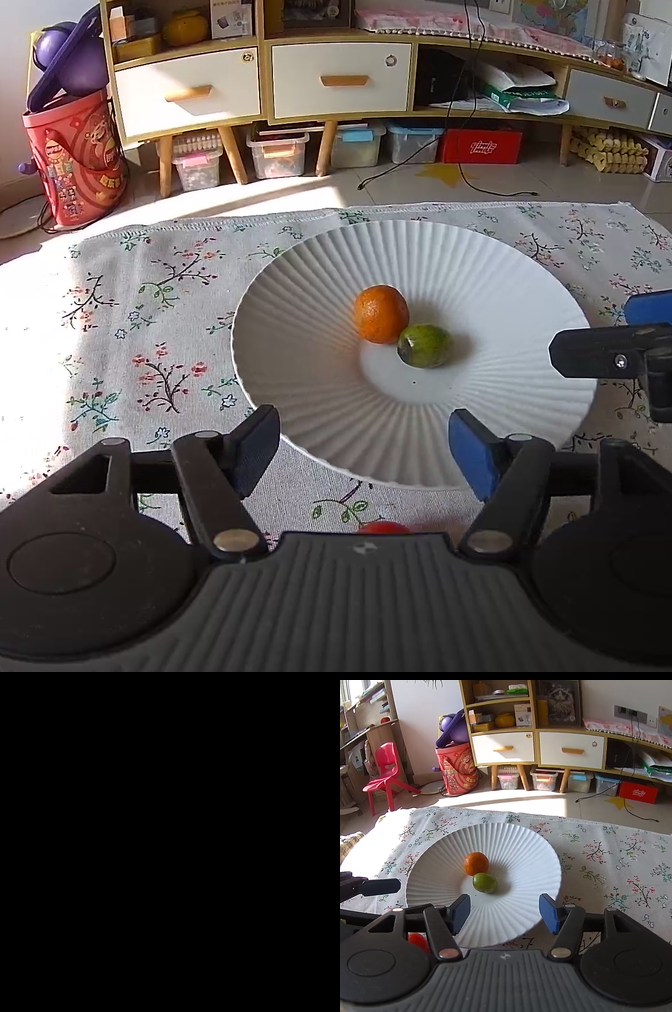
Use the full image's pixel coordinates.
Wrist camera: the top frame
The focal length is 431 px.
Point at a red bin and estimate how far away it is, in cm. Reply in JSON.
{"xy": [75, 160], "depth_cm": 89.2}
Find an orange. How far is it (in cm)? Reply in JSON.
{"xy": [380, 313], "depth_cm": 25.8}
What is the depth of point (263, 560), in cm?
5.6
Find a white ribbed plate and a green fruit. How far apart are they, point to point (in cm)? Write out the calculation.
White ribbed plate: pixel (319, 280), depth ≈ 28.8 cm
Green fruit: pixel (424, 345), depth ≈ 24.8 cm
Difference in the image plane ≈ 7.7 cm
Depth difference = 28.8 − 24.8 = 4.0 cm
Distance = √(difference in the image plane² + depth difference²) = √(7.7² + 4.0²) = 8.7 cm
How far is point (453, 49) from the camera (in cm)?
108.6
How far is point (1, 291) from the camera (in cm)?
28.8
